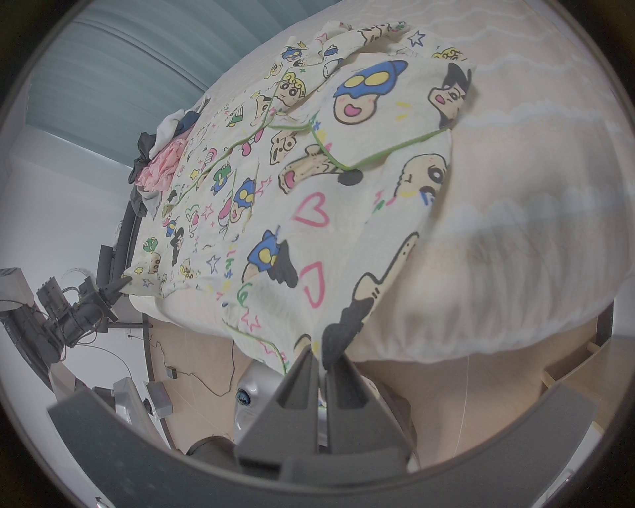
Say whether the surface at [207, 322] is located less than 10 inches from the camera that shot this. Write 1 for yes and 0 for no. 1
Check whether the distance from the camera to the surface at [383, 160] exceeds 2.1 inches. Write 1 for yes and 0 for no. 1
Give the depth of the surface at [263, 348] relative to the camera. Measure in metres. 0.13 metres
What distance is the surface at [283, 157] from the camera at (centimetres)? 15 centimetres
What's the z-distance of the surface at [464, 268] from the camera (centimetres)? 7 centimetres
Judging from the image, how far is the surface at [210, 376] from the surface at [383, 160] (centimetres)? 126 centimetres
